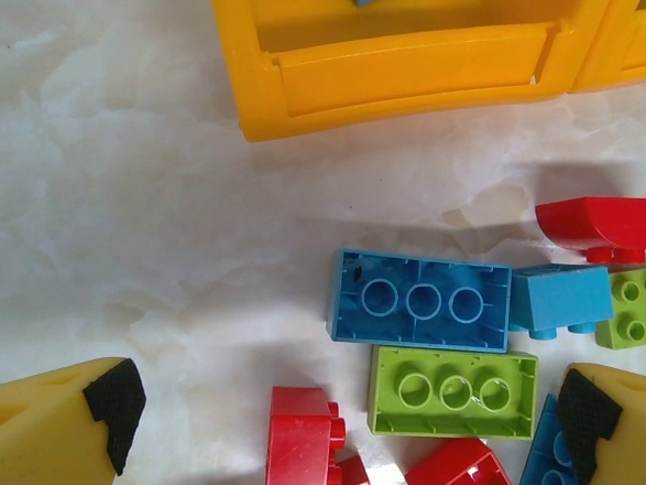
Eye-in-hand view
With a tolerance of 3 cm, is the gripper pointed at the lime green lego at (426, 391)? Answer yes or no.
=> no
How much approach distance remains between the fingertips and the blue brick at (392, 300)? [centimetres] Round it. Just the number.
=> 6
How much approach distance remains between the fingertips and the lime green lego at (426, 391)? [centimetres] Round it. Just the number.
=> 5
